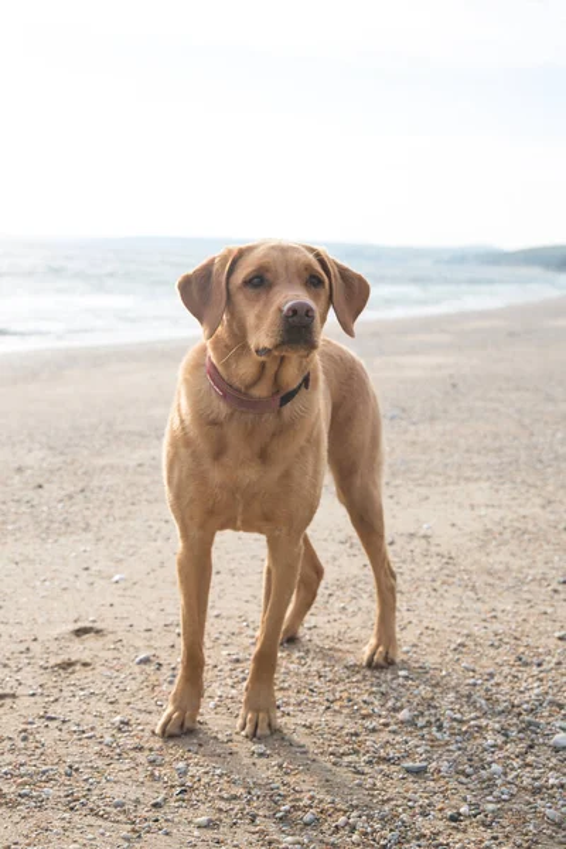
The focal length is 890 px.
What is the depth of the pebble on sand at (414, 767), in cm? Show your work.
Endpoints: (402, 768), (427, 767)
Actual span ≈ 9.5 cm
Apparent span = sqrt((427 - 402)^2 + (768 - 767)^2) = 25 px
Depth = focal length * actual span / apparent span = 890 * 9.5 / 25 = 338.2 cm
